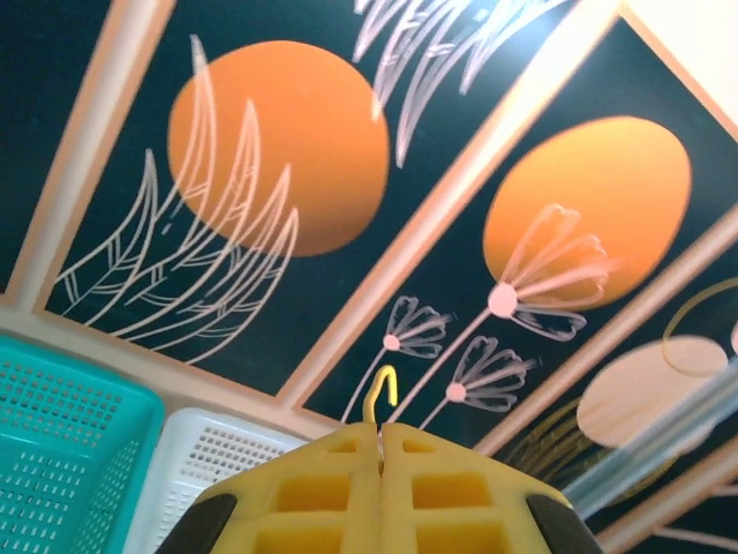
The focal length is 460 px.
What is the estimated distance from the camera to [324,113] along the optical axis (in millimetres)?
459

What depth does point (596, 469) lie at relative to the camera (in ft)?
2.753

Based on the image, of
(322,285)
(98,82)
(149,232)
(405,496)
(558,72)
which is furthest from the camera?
(322,285)

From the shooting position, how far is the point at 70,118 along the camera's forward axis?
43.2 cm

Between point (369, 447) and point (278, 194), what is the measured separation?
446 mm

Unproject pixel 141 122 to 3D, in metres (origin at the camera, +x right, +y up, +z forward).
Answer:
(-0.220, 0.153, 0.442)

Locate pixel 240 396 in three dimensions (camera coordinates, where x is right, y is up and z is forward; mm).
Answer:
(-179, -165, 644)

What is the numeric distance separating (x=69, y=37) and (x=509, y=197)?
464 millimetres

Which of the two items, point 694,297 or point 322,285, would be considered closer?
point 322,285

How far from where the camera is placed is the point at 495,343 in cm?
65.0

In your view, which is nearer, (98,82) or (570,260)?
(98,82)

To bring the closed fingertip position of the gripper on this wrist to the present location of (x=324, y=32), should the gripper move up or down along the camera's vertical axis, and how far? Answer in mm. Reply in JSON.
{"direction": "up", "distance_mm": 263}

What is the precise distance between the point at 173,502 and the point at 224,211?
1.202 ft

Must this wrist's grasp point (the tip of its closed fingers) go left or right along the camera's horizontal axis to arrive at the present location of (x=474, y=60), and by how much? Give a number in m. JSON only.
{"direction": "right", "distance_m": 0.106}

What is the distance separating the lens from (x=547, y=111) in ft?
1.589

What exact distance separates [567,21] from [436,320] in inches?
14.46

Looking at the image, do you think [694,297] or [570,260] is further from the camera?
[694,297]

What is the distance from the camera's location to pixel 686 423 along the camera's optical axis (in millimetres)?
761

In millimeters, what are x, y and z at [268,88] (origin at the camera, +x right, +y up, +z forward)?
(-96, 185, 440)

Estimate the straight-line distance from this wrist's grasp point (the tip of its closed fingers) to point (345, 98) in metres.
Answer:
0.420

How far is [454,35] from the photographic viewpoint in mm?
436

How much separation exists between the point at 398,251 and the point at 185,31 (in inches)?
12.28

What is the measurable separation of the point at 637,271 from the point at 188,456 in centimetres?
63.8

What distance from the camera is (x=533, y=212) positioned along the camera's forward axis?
0.547 m

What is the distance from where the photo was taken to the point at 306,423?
687mm

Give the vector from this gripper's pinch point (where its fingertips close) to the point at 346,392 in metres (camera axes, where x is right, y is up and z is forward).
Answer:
(-0.031, -0.131, 0.572)

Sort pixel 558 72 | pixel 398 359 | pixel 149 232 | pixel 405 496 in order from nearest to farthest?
1. pixel 405 496
2. pixel 558 72
3. pixel 149 232
4. pixel 398 359
